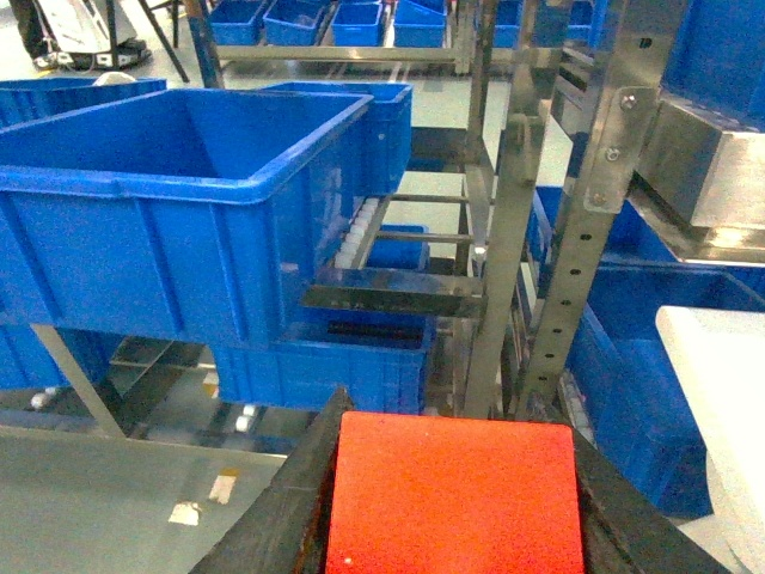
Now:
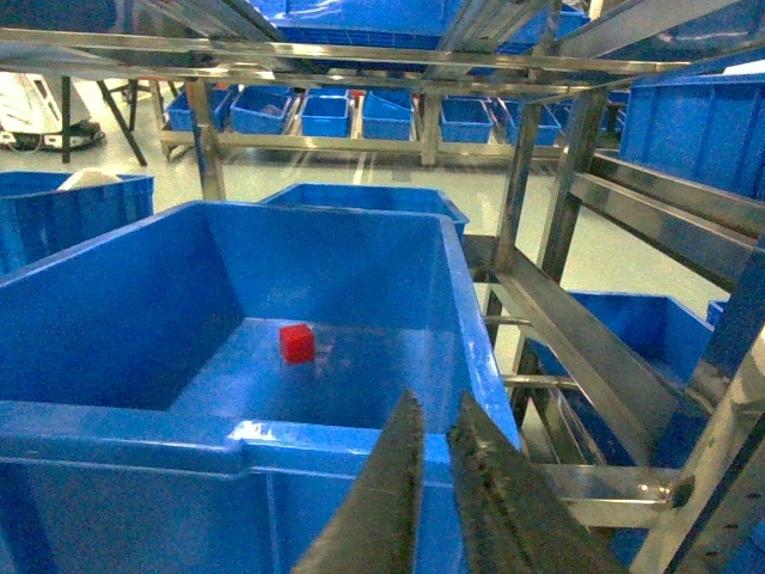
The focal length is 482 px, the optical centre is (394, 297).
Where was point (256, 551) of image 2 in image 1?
[146, 259]
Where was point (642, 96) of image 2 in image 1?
out of view
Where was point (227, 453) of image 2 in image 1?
[108, 184]
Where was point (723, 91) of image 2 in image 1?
out of view
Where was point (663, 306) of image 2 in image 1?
hidden
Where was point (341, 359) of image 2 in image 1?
hidden
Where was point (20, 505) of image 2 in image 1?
[21, 227]
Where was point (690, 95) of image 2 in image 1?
out of view
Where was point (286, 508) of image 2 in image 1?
[153, 228]
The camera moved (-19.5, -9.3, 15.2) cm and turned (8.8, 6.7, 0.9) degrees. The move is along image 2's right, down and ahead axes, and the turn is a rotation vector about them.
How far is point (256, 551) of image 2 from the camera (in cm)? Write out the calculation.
In image 1: (146, 259)
Lens distortion: small
Without the rotation = (146, 259) rotated by (-8.8, -6.7, -0.9) degrees = (70, 338)
Disparity in y = 338 - 551 = -213 px
Pixels from centre = 338 - 297 = 41 px
Depth = (focal length · move down - pixels from centre · move ahead) / disparity = (482 · (-9.3) - 41 · 15.2) / (-213) = (-4482.6 - 623.2) / (-213) = -5105.8 / (-213) = 24.0 cm
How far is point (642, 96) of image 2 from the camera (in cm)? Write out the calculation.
In image 1: out of view, so can't triangulate
Depth ≈ 96.5 cm
